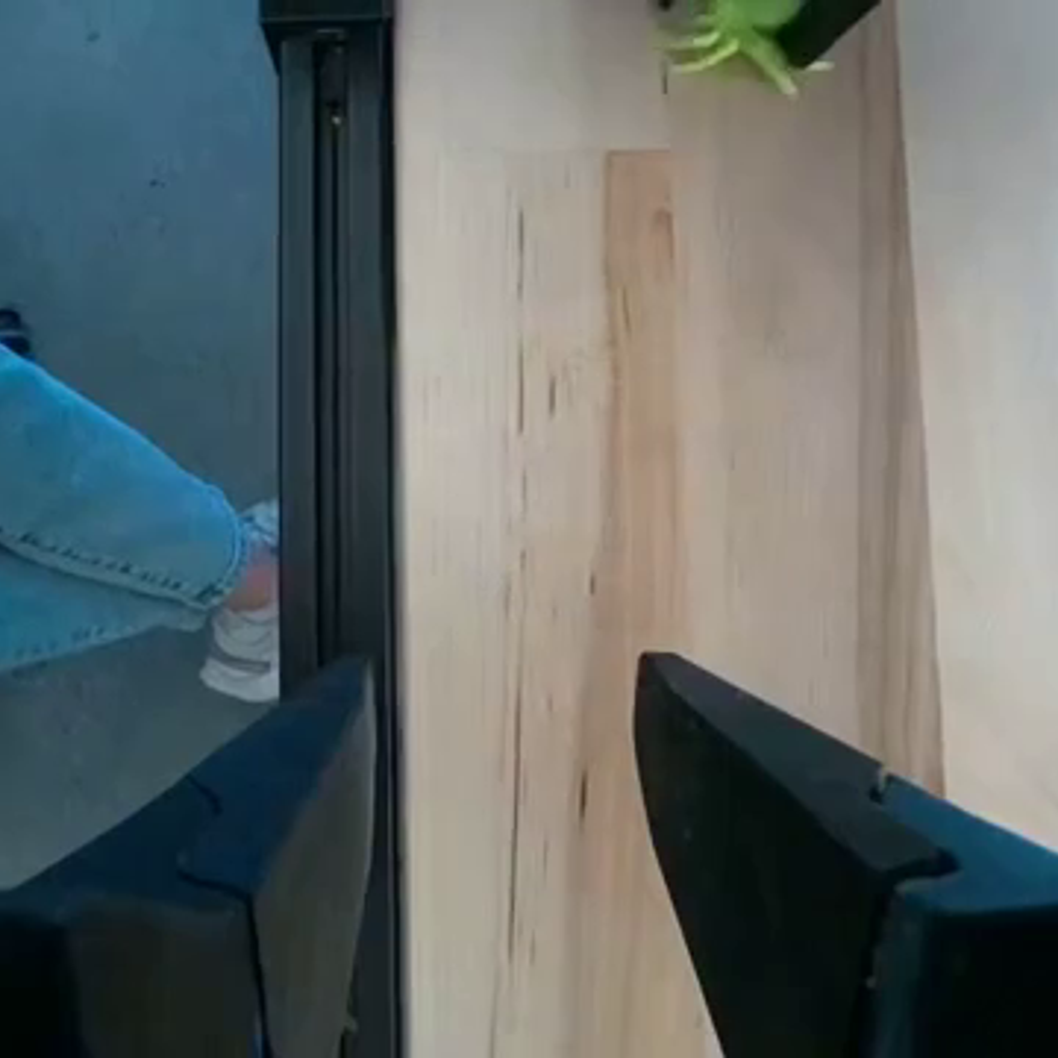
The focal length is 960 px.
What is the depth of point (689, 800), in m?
0.089
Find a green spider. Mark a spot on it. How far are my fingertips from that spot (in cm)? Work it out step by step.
Where the fingertips would meet: pixel (526, 693), depth ≈ 10.9 cm
Green spider: pixel (700, 48), depth ≈ 18.0 cm
Forward = object depth - fingertip depth = 18.0 - 10.9 = 7.1 cm
Right of the fingertips ≈ 4.0 cm
Down from the fingertips ≈ -11.0 cm
Distance = √(forward² + right² + down²) = √(7.1² + 4.0² + (-11.0)²) = 13.7 cm
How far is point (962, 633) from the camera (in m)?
0.170
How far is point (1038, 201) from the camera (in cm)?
17.6
